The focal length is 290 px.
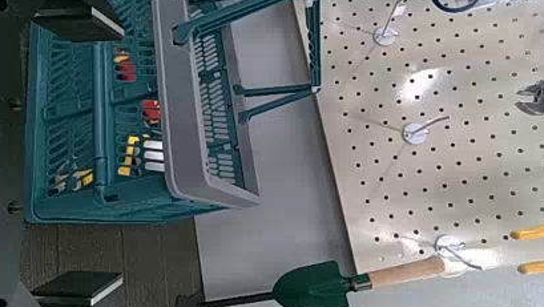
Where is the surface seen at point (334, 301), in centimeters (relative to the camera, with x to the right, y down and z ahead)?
(7.6, 18.1, 34.9)

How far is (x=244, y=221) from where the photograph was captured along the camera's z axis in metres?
0.505

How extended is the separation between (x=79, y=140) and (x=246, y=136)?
21.4 centimetres

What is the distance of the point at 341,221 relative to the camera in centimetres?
47.5

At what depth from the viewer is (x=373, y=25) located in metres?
0.498

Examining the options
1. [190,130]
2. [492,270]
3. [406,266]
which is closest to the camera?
[190,130]

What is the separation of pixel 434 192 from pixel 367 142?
0.402 ft

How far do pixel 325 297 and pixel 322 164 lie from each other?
21.8 centimetres

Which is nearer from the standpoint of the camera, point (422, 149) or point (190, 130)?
point (190, 130)

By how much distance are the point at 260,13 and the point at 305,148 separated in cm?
28.8

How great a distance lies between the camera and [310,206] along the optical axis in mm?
489

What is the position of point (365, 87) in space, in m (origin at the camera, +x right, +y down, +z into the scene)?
(0.155, -0.111, 0.481)

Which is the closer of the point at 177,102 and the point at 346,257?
the point at 177,102

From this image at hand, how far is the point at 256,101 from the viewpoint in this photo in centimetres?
54.0

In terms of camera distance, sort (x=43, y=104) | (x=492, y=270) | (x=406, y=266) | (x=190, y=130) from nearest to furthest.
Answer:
1. (x=190, y=130)
2. (x=43, y=104)
3. (x=406, y=266)
4. (x=492, y=270)

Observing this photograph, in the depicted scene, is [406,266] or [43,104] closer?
[43,104]

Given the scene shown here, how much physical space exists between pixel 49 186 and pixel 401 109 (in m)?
0.463

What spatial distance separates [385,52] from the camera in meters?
0.486

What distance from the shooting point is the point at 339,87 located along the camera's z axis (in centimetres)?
48.9

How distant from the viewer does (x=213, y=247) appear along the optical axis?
50.7 cm

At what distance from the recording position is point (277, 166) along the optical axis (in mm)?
511

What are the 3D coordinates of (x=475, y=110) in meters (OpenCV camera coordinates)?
(0.315, -0.066, 0.445)

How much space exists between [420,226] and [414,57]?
0.895 feet
